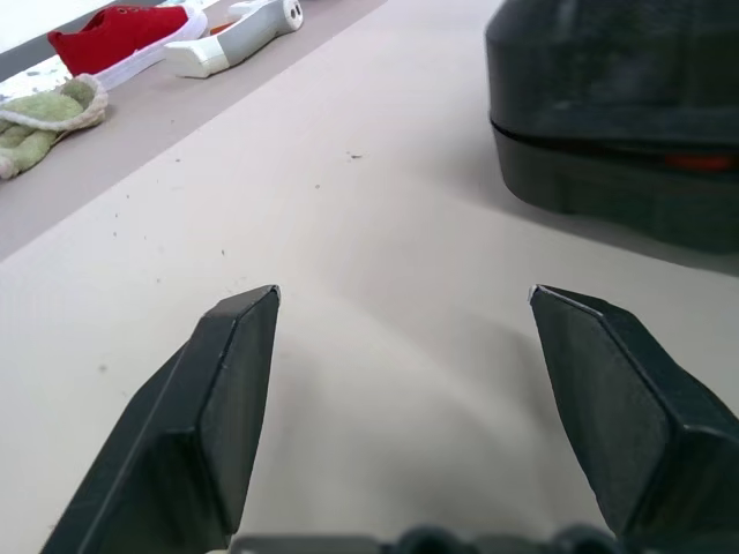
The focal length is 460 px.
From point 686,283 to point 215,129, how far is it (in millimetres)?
223

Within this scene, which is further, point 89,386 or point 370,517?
point 89,386

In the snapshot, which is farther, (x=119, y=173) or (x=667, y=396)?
(x=119, y=173)

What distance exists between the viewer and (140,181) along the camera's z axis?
22.1 centimetres

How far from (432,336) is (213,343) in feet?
0.203

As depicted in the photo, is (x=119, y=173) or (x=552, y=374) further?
(x=119, y=173)

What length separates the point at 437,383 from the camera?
4.20 inches

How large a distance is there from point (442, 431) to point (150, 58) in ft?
1.405

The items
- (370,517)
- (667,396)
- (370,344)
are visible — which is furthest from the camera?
(370,344)

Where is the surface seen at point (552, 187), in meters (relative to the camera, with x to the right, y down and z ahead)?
(0.054, -0.027, 0.133)

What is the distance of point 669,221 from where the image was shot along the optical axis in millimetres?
118

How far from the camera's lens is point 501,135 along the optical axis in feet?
0.450

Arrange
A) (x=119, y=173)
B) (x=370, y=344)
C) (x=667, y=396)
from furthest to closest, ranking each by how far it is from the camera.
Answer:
1. (x=119, y=173)
2. (x=370, y=344)
3. (x=667, y=396)

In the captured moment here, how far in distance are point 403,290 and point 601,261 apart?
2.09 inches

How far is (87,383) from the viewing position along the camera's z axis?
130mm

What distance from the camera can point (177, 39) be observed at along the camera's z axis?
15.48 inches

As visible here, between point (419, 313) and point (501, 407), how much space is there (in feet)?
0.115

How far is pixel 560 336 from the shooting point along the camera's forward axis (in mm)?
91

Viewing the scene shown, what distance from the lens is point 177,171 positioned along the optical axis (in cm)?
21.8

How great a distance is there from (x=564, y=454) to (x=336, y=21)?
343 mm

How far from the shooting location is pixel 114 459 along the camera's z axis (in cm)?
5.7

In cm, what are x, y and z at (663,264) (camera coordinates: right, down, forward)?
(7.5, -0.4, 11.4)

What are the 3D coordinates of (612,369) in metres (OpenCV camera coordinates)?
(0.038, 0.014, 0.070)
